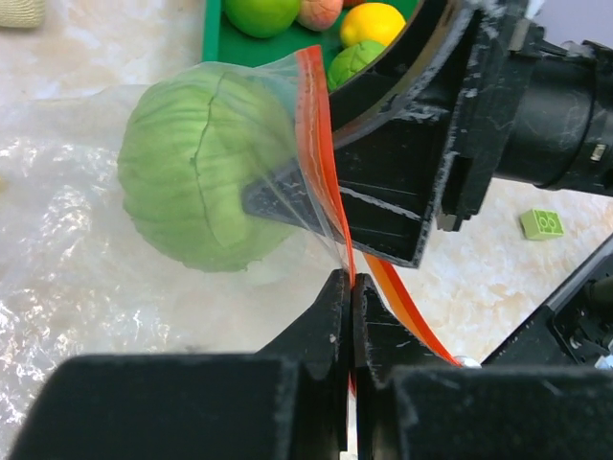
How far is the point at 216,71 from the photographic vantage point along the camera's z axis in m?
0.189

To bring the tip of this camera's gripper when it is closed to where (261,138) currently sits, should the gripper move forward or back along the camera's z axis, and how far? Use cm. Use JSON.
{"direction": "forward", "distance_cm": 2.1}

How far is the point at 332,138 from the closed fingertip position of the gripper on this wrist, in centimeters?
5.6

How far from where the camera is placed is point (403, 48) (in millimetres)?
161

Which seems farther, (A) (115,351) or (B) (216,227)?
(A) (115,351)

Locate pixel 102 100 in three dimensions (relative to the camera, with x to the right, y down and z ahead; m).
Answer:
(-0.160, -0.103, 0.343)

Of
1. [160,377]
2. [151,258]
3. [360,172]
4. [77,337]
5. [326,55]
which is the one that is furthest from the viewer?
[326,55]

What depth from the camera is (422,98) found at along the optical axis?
0.138m

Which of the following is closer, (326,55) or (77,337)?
(77,337)

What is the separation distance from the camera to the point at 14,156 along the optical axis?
0.992 ft

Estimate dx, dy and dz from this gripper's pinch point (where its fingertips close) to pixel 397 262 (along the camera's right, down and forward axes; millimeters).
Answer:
(22, -6, 24)

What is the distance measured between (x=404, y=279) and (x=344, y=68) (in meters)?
0.209

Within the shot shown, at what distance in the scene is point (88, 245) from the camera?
0.977 feet

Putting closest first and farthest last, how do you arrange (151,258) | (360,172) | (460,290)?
(360,172) → (151,258) → (460,290)

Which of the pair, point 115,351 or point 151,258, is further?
point 151,258

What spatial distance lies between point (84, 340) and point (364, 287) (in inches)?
8.82

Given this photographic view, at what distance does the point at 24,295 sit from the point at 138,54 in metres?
0.219

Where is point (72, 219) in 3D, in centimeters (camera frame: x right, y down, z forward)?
(-15.9, -0.7, 30.0)

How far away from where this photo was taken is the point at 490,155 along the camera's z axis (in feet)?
0.484

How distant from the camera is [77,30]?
359mm

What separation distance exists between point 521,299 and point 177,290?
0.358 meters

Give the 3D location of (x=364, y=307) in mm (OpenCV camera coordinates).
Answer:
(15, 20, 106)

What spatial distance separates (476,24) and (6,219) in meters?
0.299

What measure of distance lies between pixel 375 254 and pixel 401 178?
0.034 metres

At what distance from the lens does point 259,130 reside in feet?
0.556

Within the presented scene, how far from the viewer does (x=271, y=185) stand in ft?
0.572

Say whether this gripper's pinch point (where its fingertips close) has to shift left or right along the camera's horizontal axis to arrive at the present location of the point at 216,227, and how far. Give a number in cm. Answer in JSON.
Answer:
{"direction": "left", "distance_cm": 5.3}
